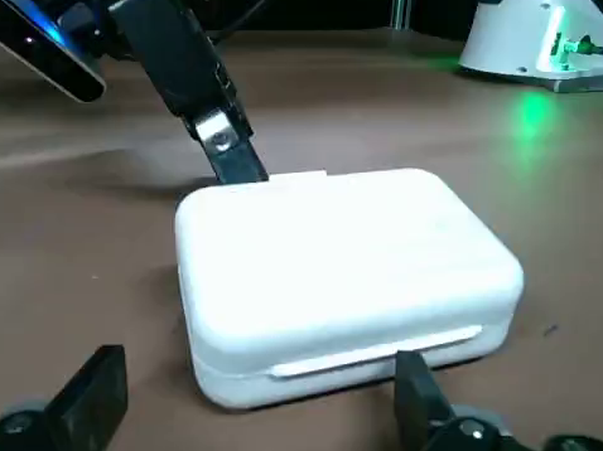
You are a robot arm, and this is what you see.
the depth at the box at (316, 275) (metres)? Roughly 0.15 m from the viewpoint.
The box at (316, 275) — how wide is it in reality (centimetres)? Best guess: 11 cm.
